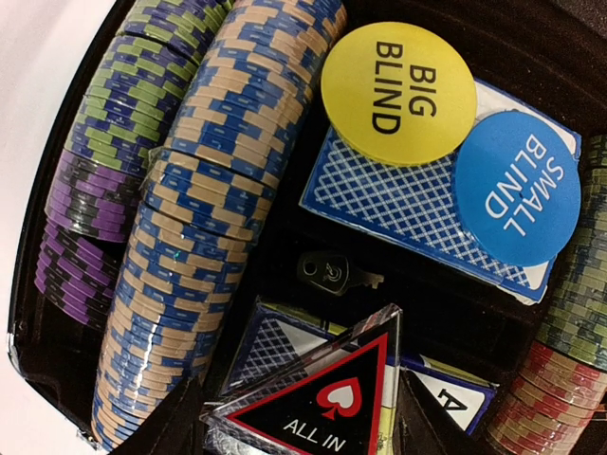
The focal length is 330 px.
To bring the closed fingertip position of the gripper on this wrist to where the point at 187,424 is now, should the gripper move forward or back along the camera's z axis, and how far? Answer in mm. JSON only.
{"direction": "back", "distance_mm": 24}

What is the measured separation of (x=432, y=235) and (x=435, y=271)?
1.6 cm

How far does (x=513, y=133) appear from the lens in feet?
0.28

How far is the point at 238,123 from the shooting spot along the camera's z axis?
8.3 centimetres

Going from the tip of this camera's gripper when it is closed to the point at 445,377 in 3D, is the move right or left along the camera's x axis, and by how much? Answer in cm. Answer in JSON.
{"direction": "right", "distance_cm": 5.0}

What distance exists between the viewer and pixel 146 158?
9.9 cm

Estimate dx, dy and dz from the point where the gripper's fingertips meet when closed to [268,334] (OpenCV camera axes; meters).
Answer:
(-0.008, -0.019, 0.006)

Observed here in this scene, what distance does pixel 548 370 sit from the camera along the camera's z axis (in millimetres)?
79

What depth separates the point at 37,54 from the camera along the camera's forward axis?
149 millimetres

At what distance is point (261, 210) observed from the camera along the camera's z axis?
0.09 metres

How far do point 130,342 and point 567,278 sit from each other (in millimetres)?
144

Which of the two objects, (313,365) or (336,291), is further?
(336,291)

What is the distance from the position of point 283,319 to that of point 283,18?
91mm

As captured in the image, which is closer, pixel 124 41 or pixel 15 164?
pixel 124 41

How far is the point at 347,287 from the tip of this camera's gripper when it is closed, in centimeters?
4.2

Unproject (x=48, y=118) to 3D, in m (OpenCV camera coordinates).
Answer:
(-0.145, -0.064, 0.145)

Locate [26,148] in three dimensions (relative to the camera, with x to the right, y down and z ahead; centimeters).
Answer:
(-16.5, -4.9, 14.7)

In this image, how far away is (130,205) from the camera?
0.10 meters

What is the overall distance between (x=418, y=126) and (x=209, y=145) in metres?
0.06

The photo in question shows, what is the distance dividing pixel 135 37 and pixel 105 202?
5.6 centimetres

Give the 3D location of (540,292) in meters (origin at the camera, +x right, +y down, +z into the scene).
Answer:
(0.083, 0.022, 0.088)

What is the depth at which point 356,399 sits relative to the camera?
8.7 centimetres

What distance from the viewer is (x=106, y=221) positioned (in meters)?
0.10

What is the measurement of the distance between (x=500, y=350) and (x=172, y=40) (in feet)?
0.51
